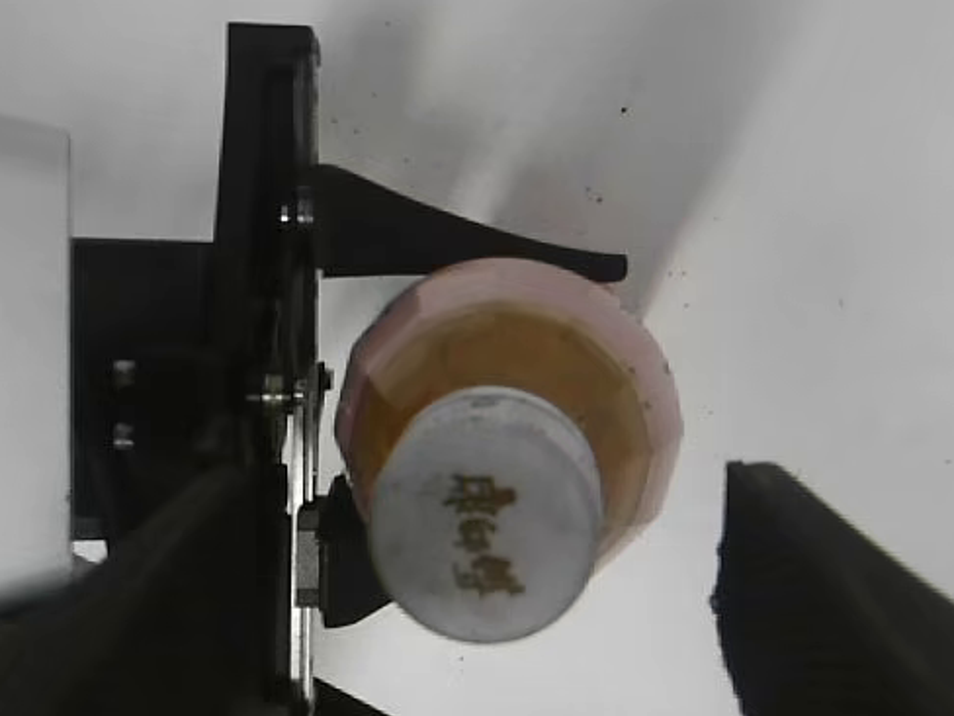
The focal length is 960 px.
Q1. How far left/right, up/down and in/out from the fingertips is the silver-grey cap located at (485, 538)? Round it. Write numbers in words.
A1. zero centimetres left, one centimetre up, one centimetre back

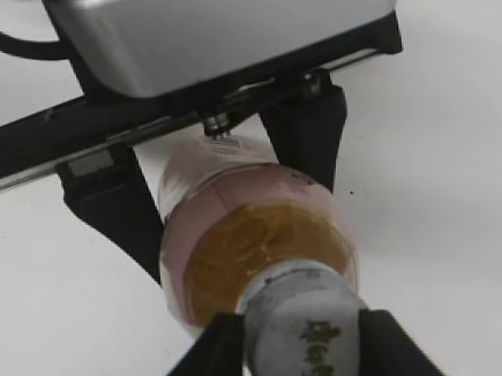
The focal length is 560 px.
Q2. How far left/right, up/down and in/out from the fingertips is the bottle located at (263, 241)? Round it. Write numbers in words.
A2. one centimetre left, one centimetre up, three centimetres forward

